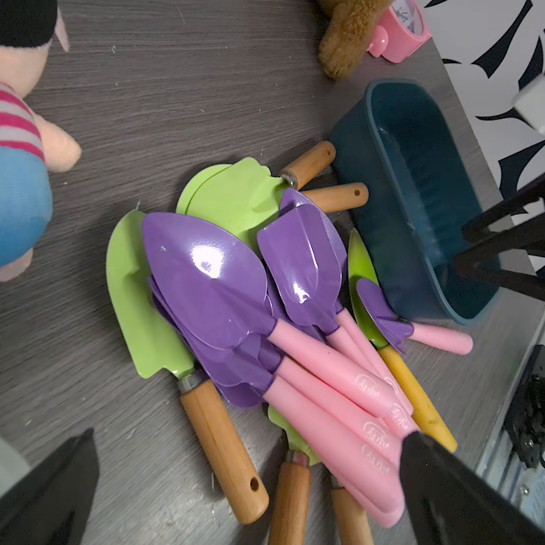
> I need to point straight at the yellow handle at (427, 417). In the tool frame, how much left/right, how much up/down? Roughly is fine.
16 centimeters right and 16 centimeters down
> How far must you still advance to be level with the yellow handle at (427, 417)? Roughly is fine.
14 centimeters
